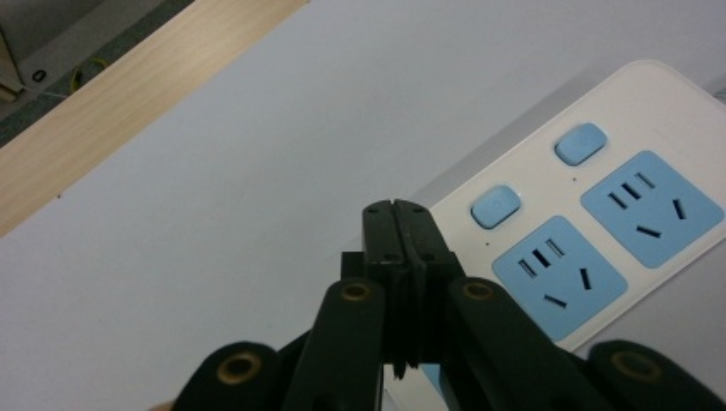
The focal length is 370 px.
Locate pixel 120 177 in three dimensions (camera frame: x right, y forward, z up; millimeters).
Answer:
(-151, 229, 18)

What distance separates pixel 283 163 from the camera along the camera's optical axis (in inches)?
8.19

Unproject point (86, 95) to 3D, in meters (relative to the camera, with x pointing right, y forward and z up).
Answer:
(-0.217, 0.289, 0.087)

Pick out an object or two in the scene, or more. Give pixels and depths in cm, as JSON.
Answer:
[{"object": "strip", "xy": [598, 213], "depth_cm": 13.8}, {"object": "blue button", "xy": [495, 206], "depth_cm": 14.5}]

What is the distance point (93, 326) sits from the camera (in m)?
0.201

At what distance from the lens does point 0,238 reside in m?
0.234

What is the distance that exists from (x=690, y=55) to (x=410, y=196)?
156 millimetres

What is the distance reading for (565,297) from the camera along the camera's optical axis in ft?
0.434

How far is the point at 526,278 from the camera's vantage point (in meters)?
0.137

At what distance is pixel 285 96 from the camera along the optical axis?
0.222 meters

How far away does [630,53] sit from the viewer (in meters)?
0.191

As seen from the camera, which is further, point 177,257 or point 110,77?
point 110,77

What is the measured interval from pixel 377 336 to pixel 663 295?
0.503 ft

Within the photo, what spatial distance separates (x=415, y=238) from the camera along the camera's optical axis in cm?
9.2

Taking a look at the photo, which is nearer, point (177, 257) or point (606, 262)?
point (606, 262)

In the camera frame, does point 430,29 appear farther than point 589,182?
Yes

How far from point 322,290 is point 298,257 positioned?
0.021 meters

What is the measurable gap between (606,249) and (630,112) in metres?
0.058
